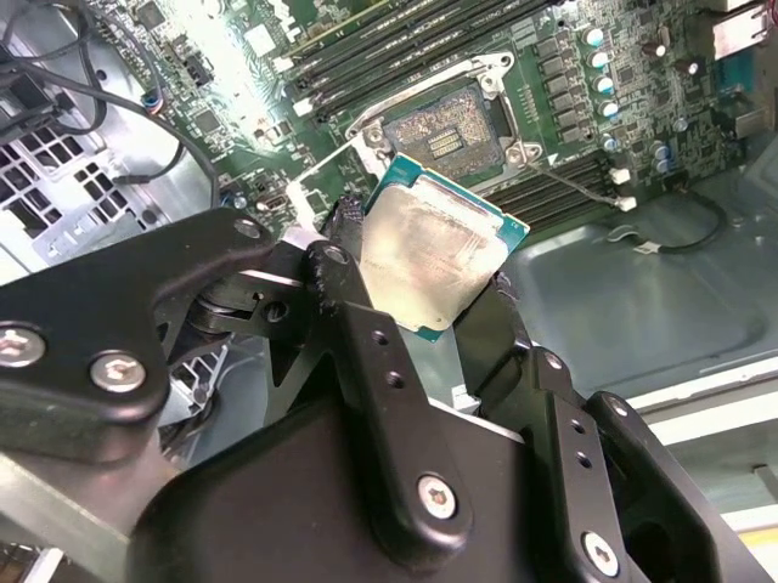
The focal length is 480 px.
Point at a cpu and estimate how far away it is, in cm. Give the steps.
Position in the image: (432, 249)
Edges: (365, 217), (484, 286)
Size in the image = sqrt((484 - 365)**2 + (286 - 217)**2) = 138 px
Physical size ~ 4.1 cm
Distance = focal length * physical size / size in the image = 480 * 4.1 / 138 = 14.3 cm
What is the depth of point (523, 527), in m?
0.071
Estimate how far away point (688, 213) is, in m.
0.282
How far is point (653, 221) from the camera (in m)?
0.293
